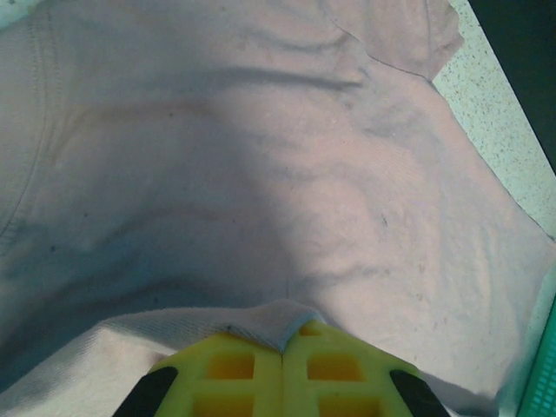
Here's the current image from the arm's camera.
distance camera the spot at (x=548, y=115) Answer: 39.9 cm
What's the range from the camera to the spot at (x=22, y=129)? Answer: 15.4 cm
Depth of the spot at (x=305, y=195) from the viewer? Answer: 24.7 cm
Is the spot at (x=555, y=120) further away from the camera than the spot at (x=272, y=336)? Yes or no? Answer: yes
